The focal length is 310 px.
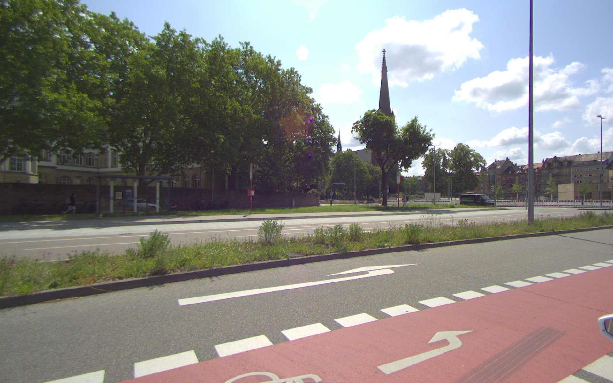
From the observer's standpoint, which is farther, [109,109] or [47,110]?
[109,109]

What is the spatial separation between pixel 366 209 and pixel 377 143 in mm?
10888

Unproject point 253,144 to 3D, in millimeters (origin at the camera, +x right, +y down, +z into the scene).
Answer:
(-5670, -4871, 32533)

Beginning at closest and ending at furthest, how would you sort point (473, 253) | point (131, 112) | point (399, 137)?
1. point (473, 253)
2. point (131, 112)
3. point (399, 137)

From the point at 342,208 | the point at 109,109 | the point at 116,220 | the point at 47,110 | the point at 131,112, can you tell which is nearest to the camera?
the point at 116,220

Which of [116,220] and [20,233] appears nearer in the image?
[20,233]

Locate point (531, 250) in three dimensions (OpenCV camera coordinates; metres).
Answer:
(5.98, 1.45, 8.44)

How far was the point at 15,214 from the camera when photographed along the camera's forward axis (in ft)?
64.2

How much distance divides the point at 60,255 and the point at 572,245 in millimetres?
13535

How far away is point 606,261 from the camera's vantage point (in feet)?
23.3

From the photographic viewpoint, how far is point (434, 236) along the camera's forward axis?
31.8ft

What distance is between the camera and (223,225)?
16.5m

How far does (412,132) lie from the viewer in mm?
35415

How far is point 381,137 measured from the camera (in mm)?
35232

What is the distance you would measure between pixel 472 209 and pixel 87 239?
3009cm

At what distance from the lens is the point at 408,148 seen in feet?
113

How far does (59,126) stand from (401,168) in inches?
1243

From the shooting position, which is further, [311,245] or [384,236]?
[384,236]

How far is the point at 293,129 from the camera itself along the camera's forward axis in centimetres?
3899

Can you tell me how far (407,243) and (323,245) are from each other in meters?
2.47

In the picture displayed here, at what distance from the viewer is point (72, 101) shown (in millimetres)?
19603

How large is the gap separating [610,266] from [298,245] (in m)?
6.62

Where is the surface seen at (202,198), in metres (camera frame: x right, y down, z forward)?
(-11.63, 0.49, 34.50)
